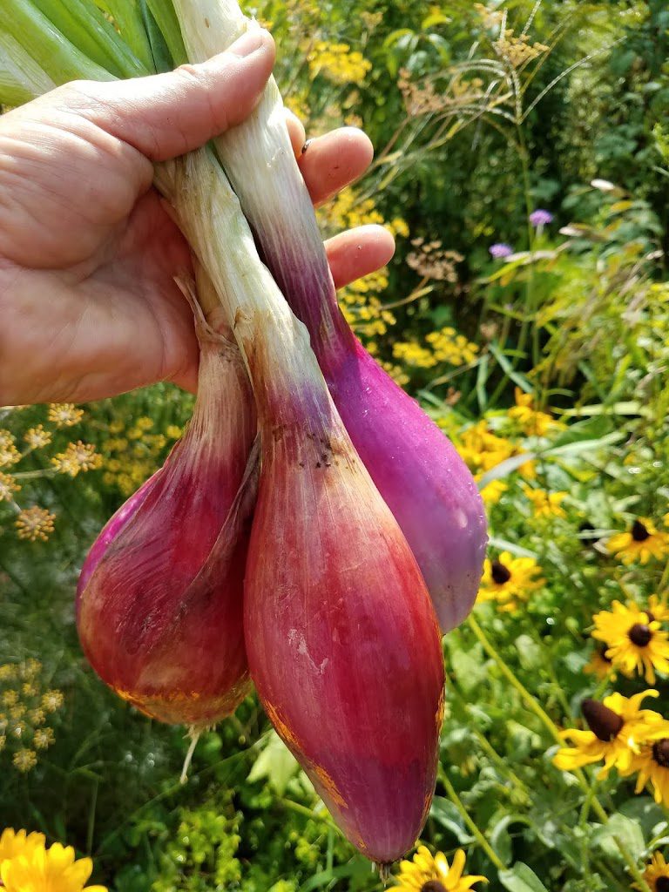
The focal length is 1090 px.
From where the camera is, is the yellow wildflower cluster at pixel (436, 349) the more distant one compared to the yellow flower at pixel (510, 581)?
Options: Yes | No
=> Yes
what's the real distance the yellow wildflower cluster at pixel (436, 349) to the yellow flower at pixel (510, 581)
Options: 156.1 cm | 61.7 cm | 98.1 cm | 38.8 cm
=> 38.8 cm
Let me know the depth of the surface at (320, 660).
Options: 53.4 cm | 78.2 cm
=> 53.4 cm
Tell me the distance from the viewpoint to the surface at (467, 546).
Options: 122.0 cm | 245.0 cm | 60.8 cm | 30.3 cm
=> 60.8 cm
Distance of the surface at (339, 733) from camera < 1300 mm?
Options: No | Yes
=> Yes
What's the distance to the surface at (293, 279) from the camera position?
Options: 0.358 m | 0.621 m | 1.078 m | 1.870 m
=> 0.621 m
